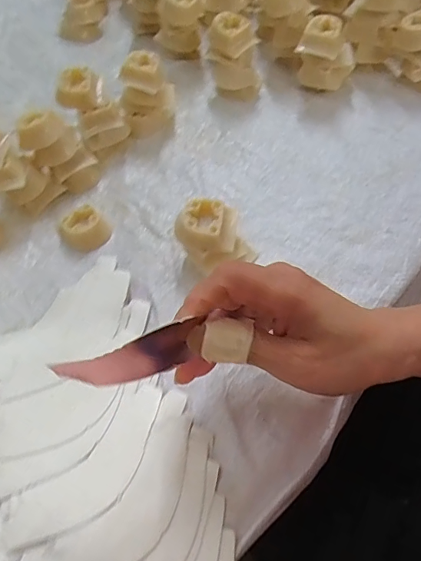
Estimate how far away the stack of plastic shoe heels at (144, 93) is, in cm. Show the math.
Edges: (131, 52), (159, 130)
Real size ≈ 7.8 cm
Apparent size = √((159 − 131)² + (130 − 52)²) = 83 px
Focal length ≈ 450 px
Distance = focal length × real size ÷ apparent size = 450 × 7.8 ÷ 83 = 42.3 cm
